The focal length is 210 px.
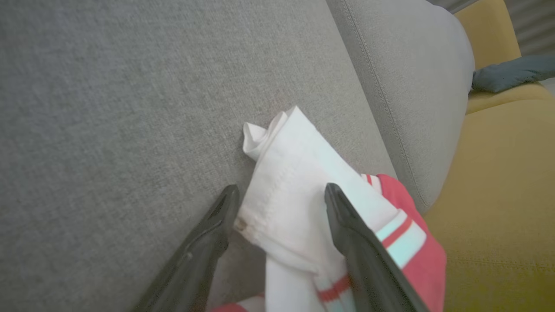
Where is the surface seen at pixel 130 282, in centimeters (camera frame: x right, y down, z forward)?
(-5.2, 3.9, 7.4)

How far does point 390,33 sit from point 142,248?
1.646 ft

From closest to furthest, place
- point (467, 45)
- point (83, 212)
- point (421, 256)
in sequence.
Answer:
point (83, 212), point (421, 256), point (467, 45)

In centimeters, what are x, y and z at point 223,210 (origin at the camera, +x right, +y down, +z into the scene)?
(-2.2, 1.5, 8.6)

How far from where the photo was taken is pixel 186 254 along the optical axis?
0.067 m

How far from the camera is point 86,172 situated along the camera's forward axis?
0.072 metres

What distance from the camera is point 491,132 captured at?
0.747 m

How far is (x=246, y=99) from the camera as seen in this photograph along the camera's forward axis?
0.119 metres

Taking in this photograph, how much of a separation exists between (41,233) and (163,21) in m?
0.099

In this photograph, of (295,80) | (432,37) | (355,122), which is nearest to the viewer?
(295,80)

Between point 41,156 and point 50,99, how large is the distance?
0.020m

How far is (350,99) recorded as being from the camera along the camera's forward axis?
0.676 ft

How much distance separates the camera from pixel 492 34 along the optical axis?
1.724m

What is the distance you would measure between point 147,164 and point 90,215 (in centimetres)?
2.5

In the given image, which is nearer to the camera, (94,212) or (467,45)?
(94,212)

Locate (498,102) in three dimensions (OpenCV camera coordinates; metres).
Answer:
(1.125, -0.360, 1.034)

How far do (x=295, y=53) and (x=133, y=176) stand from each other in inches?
5.40

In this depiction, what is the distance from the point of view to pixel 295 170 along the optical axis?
10.3 cm

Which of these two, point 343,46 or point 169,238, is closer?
point 169,238

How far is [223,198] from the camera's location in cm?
9.3

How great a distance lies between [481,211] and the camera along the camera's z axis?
423 millimetres

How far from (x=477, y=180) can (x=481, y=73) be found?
4.134 ft

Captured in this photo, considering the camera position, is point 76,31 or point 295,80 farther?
point 295,80
